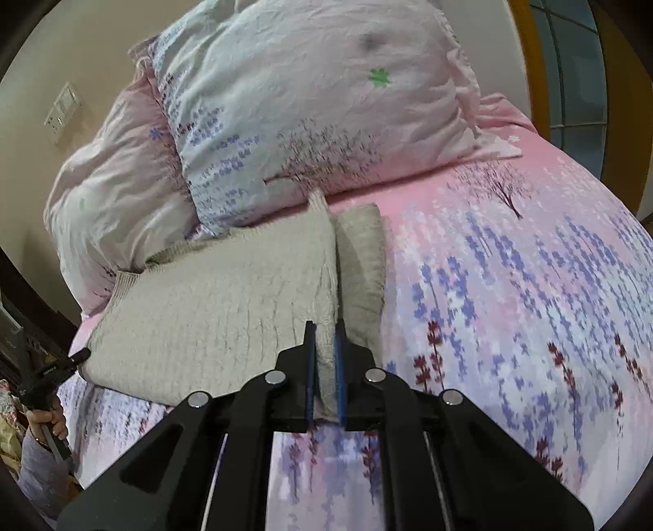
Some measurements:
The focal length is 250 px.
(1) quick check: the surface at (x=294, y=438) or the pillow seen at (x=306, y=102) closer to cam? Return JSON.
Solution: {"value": "surface at (x=294, y=438)"}
